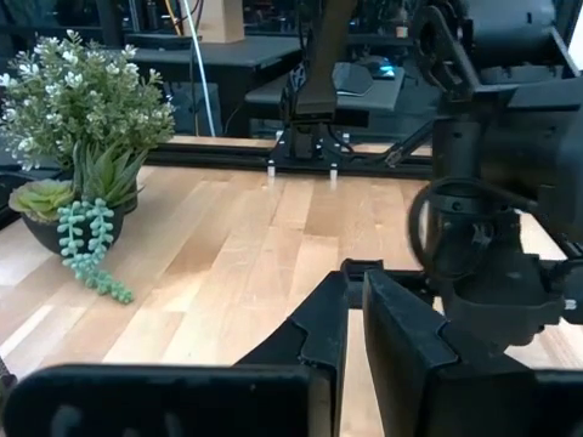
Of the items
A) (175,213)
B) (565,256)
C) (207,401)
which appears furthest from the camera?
(175,213)

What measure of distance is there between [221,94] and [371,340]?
3.192ft

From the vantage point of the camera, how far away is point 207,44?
45.94 inches

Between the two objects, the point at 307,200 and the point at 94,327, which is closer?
the point at 94,327

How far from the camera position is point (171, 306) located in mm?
395

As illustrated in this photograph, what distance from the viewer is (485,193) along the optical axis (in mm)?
226

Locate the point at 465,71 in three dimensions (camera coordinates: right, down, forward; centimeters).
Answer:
(9.7, -8.2, 21.2)

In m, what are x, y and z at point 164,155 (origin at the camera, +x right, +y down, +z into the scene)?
(-0.234, -0.116, 0.749)

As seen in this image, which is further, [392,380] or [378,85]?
[378,85]

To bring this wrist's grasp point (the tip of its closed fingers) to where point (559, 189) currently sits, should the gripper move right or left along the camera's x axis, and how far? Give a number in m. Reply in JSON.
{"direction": "right", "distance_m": 0.105}

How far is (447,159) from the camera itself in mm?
240

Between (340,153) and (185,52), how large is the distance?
56.8cm

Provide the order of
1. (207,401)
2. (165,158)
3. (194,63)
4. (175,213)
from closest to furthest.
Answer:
1. (207,401)
2. (175,213)
3. (165,158)
4. (194,63)

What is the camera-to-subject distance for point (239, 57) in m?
1.01

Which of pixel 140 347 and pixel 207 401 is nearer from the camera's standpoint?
pixel 207 401

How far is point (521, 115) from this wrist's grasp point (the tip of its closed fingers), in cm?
15.3

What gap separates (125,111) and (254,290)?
25.6cm

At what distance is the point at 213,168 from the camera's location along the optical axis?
2.367 feet

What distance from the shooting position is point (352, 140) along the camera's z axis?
89.8 centimetres

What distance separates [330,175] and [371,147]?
0.15 m

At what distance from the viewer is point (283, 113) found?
0.66 meters

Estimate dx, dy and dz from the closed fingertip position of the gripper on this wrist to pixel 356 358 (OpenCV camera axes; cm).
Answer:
(3.7, 9.9, 22.1)

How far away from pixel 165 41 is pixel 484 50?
102.7 centimetres

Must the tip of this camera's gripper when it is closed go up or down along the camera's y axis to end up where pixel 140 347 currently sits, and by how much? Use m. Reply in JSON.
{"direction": "down", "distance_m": 0.091}

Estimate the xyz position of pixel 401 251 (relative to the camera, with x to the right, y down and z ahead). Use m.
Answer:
(0.135, 0.041, 0.474)

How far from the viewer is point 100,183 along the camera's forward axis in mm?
446

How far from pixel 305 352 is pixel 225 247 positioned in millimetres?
435
